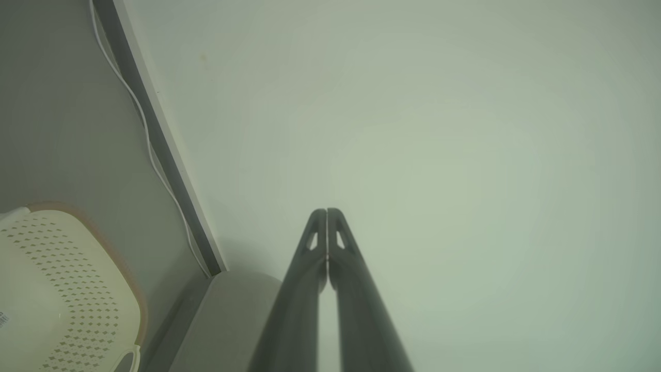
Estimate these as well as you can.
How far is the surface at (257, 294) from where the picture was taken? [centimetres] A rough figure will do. 72 centimeters
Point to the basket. (56, 289)
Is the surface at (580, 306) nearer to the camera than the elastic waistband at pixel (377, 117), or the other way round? The camera can't see the elastic waistband from here.
